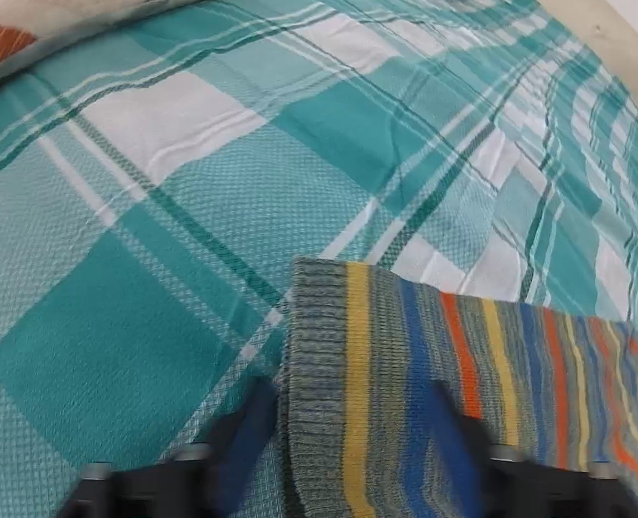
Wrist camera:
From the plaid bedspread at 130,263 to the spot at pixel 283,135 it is 9.5 cm.
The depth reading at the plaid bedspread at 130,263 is 10.4 cm.
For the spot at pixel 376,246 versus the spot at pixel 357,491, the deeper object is the spot at pixel 376,246.
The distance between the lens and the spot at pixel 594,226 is 26.8 cm.
